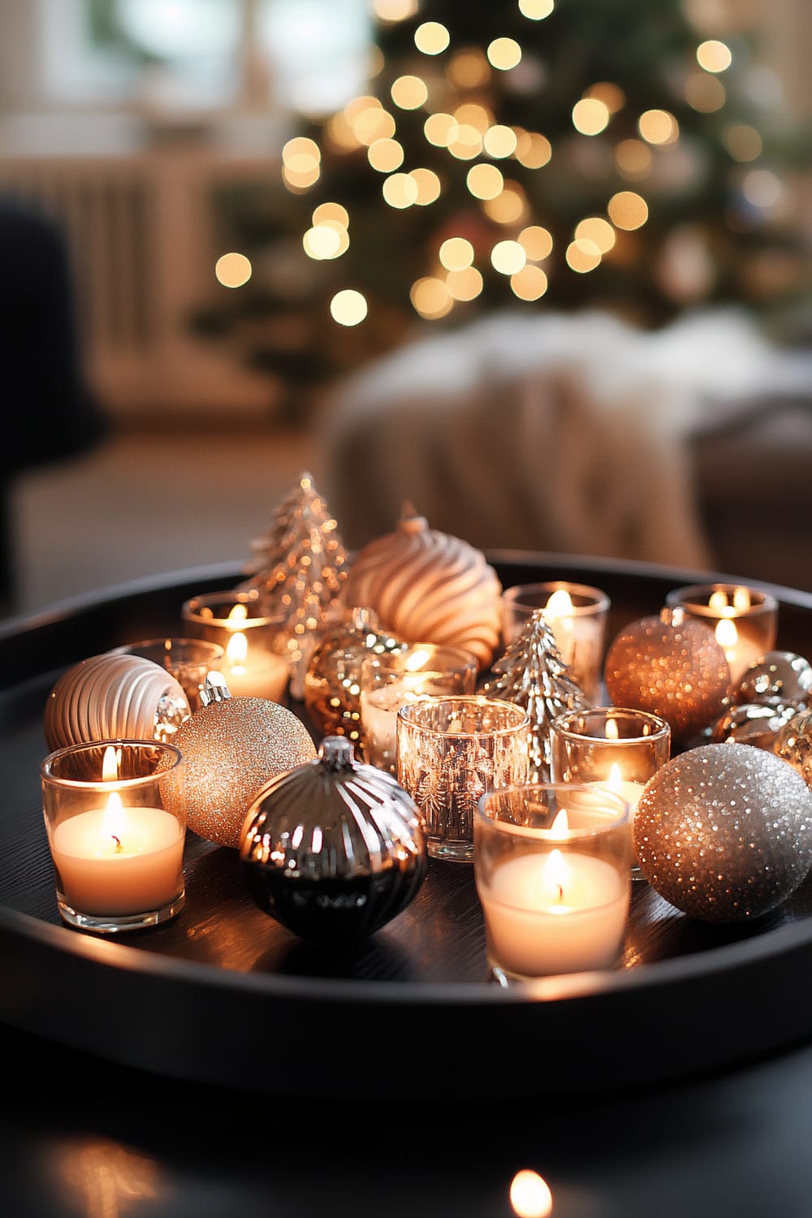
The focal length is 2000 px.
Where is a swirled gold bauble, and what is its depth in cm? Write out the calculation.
Position in the image: (429, 589)
Edges: (360, 550), (500, 630)
Apparent size = sqrt((500 - 360)^2 + (630 - 550)^2) = 161 px
Real size ≈ 7.3 cm
Depth = focal length * real size / apparent size = 2000 * 7.3 / 161 = 90.7 cm
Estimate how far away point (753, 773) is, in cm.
68.4
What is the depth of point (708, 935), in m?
0.686
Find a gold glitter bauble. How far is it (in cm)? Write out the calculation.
Position in the image: (235, 760)
Edges: (189, 827), (277, 703)
Apparent size = sqrt((277 - 189)^2 + (827 - 703)^2) = 152 px
Real size ≈ 5.6 cm
Depth = focal length * real size / apparent size = 2000 * 5.6 / 152 = 73.7 cm
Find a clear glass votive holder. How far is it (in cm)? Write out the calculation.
Position in the image: (551, 878)
Edges: (546, 976), (554, 783)
Apparent size = sqrt((554 - 546)^2 + (976 - 783)^2) = 193 px
Real size ≈ 6.2 cm
Depth = focal length * real size / apparent size = 2000 * 6.2 / 193 = 64.2 cm
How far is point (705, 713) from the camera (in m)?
0.845
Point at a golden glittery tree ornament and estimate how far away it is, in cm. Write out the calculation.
Position in the image: (301, 572)
Edges: (299, 697), (301, 475)
Apparent size = sqrt((301 - 299)^2 + (697 - 475)^2) = 222 px
Real size ≈ 10.7 cm
Depth = focal length * real size / apparent size = 2000 * 10.7 / 222 = 96.4 cm
